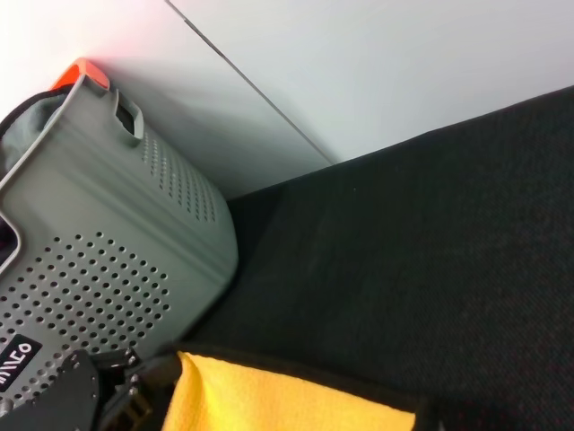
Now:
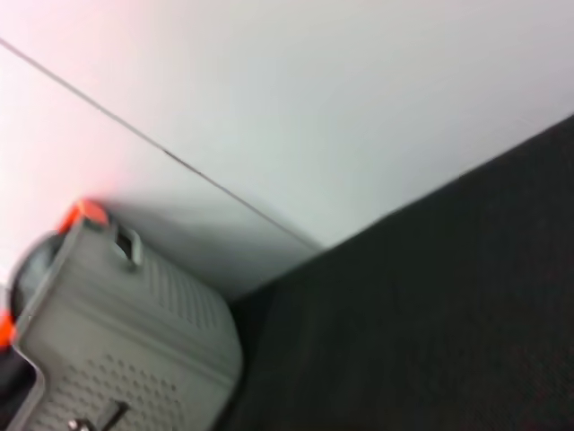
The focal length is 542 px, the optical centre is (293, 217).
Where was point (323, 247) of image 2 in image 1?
[340, 160]
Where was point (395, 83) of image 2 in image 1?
out of view
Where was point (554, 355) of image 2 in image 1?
out of view
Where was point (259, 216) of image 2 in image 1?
[276, 112]
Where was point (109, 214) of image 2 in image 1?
[111, 80]
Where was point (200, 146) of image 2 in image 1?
[225, 18]
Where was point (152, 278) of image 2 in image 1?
[153, 158]
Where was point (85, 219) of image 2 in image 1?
[85, 79]
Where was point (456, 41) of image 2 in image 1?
out of view
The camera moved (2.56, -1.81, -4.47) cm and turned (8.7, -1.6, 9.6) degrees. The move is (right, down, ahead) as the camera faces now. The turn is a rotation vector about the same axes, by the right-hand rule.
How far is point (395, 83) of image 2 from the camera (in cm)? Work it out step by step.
Same point in image 1: out of view, so can't triangulate
Depth by eye: about 46.0 cm
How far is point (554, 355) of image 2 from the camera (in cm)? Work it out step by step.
Same point in image 1: out of view, so can't triangulate
Depth by eye: about 26.3 cm
